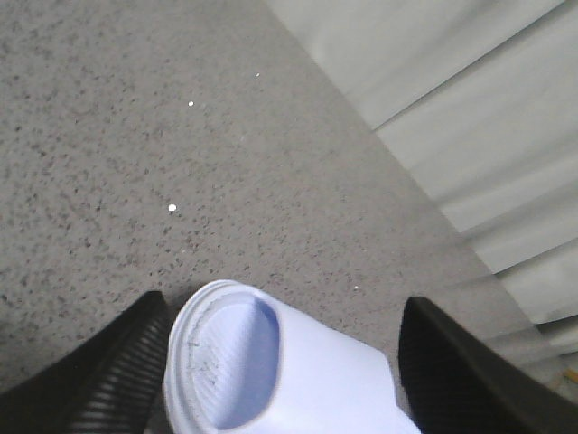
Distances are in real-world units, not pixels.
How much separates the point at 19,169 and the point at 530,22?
0.561 meters

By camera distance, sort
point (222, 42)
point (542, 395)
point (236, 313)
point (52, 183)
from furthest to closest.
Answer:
point (222, 42) → point (236, 313) → point (52, 183) → point (542, 395)

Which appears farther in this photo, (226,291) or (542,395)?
(226,291)

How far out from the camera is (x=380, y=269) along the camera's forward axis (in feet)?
1.486

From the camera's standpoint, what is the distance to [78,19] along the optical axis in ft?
0.905

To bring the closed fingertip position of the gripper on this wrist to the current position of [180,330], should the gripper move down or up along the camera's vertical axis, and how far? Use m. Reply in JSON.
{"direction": "down", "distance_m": 0.024}

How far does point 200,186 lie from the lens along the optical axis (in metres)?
0.294

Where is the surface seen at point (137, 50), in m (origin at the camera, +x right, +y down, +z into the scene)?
(-0.104, -0.102, 0.307)

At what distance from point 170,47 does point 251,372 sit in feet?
0.798

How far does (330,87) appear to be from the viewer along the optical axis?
1.924 ft

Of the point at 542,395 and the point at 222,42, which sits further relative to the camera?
the point at 222,42

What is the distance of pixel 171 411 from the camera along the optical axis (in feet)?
0.594

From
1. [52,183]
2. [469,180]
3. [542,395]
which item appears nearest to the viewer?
[542,395]

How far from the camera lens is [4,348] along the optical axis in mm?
166

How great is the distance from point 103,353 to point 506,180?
71.5cm

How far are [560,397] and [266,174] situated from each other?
30.2 cm

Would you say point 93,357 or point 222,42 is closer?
point 93,357

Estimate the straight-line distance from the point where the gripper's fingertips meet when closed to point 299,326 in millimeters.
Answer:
135

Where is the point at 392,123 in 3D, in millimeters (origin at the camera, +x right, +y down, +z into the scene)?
(148, -109, 641)

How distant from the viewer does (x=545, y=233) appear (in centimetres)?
75.0

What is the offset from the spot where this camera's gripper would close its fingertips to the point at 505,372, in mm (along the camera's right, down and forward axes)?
(39, -2, -35)

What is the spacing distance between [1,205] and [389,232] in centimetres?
40.7

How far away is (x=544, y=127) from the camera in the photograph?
64.3 cm

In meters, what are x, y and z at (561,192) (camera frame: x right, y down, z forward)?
(0.427, -0.011, 0.707)

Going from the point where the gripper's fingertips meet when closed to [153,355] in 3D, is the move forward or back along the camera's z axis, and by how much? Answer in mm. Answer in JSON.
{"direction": "back", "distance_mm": 18}

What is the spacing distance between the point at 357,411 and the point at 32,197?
19.5 centimetres

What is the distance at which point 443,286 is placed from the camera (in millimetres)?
580
